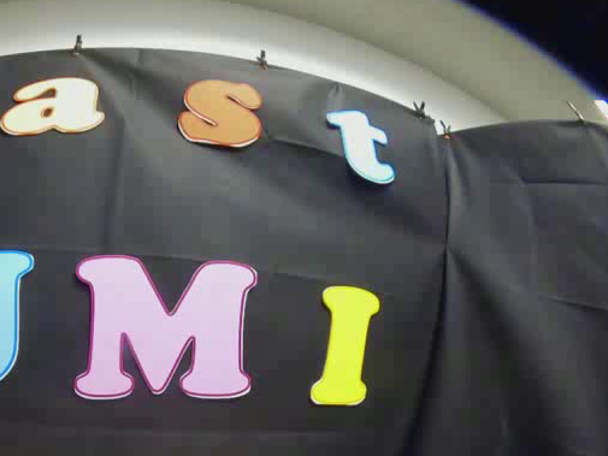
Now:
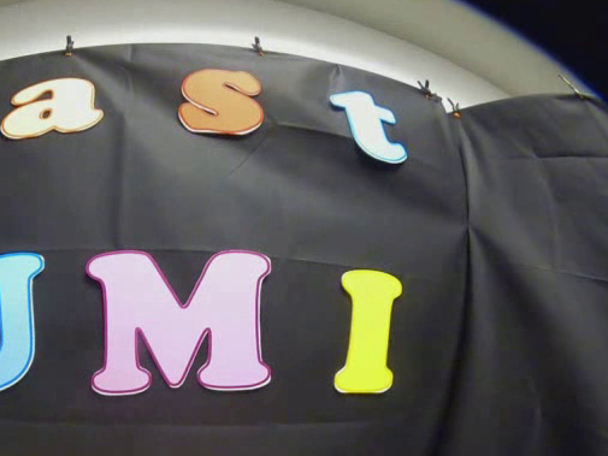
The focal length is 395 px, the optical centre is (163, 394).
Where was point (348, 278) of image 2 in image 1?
[329, 293]
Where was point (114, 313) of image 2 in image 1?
[101, 317]
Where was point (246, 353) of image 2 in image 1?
[228, 362]
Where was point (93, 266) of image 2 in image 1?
[83, 269]
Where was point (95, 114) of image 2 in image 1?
[97, 117]
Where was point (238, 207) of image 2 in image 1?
[229, 218]
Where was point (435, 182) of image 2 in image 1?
[419, 203]
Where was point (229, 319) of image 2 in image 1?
[213, 328]
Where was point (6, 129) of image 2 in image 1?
[6, 124]
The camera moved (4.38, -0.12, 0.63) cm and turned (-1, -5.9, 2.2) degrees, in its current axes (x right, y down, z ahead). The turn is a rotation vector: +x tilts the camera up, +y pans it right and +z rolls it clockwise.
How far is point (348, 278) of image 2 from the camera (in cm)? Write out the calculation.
In image 1: (329, 293)
Lens distortion: too large to triangulate
Depth: about 72.7 cm
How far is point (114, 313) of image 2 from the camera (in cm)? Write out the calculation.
In image 1: (101, 317)
Lens distortion: too large to triangulate
Depth: about 73.4 cm
